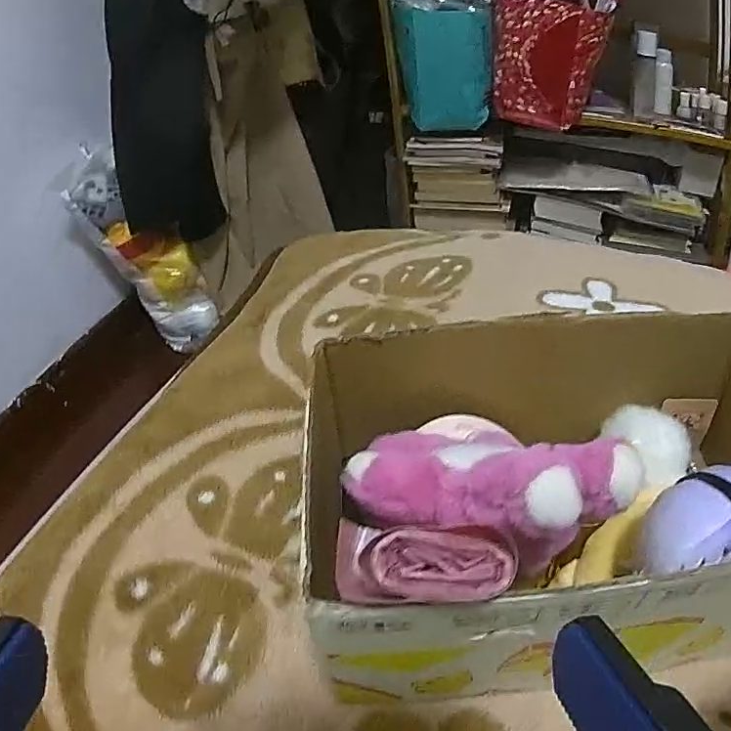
longest extent of the pink cloth at (382,566):
56 mm
spatial distance the pink plush toy at (452,473) to the cardboard box at (544,376):
132 mm
closer to viewer the pink plush toy vs the cardboard box at (544,376):
the pink plush toy
the pink cloth at (382,566) aperture needed:
22 mm
